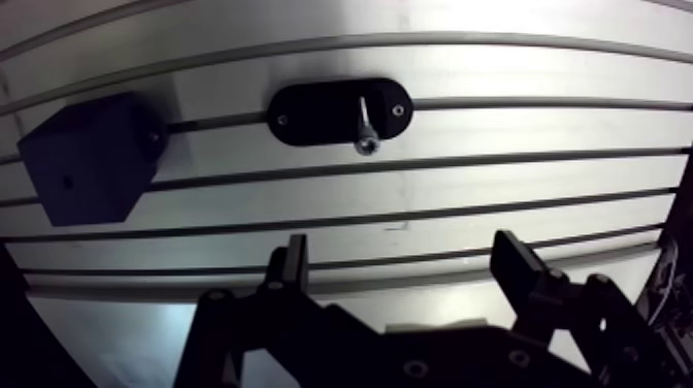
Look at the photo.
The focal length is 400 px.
[request] Across, is the black holder bigger than 2 centimetres?
[reply] yes
[request] In the real world, how long is the black holder in centimetres?
[reply] 10.5
[request] Compute the depth of the bolt in camera coordinates. In centimetres, please.
[reply] 24.4
[request] closer one? the dark block / the black holder
[reply] dark block
[request] Please compute the straight-line distance between the black holder at pixel x=308, y=111 and the bolt at pixel x=364, y=129. In centimetres, please.
[reply] 4.8
